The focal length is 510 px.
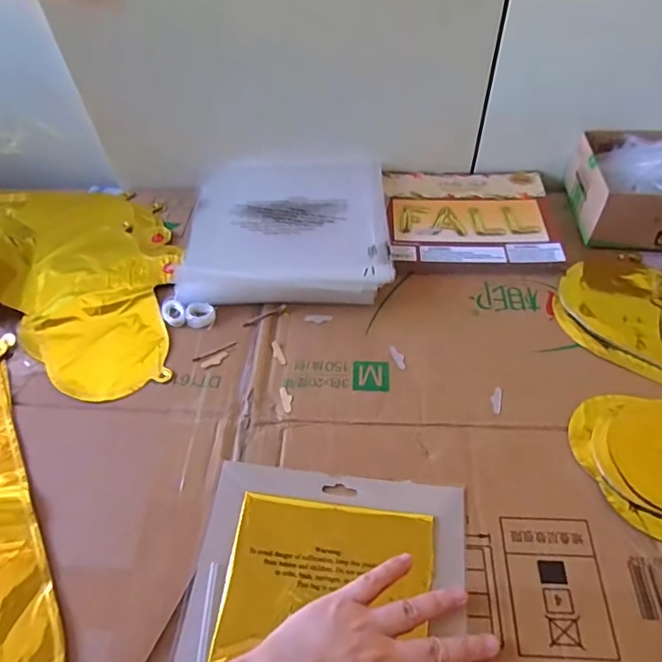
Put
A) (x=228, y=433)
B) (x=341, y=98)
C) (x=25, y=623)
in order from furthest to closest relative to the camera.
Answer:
(x=341, y=98) > (x=228, y=433) > (x=25, y=623)

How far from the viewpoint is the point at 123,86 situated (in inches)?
23.59

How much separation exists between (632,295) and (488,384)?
19.6 cm

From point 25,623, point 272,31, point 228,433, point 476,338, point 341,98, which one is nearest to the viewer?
point 25,623

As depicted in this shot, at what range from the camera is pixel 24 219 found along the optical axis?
63.8cm

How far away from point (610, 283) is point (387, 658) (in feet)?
1.392

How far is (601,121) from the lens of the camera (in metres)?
0.669

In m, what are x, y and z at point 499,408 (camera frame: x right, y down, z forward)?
(0.147, 0.068, 0.447)

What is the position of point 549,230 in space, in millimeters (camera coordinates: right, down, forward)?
(246, -113, 575)

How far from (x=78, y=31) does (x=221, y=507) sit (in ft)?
1.706

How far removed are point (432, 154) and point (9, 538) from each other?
0.645 meters

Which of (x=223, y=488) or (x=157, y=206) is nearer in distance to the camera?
(x=223, y=488)

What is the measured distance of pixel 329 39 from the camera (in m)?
0.624

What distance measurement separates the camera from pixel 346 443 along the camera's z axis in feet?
1.422

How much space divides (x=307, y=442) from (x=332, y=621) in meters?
0.141

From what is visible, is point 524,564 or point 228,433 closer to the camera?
point 524,564

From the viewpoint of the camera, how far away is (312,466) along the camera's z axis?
42.2cm

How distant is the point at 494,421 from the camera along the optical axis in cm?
43.9

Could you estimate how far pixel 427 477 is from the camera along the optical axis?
412mm

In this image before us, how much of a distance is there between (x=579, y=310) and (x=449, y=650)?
33.9 cm

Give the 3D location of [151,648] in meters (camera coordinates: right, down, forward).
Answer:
(-0.123, 0.217, 0.350)

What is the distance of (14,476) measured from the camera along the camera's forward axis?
1.386ft

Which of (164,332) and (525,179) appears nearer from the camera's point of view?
(164,332)
